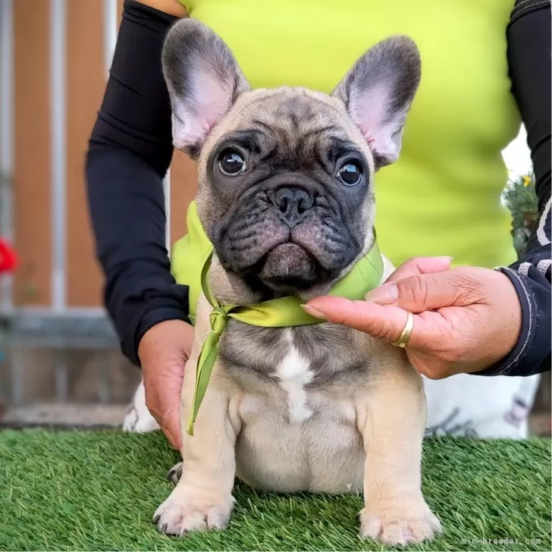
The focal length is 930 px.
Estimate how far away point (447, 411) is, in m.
0.775
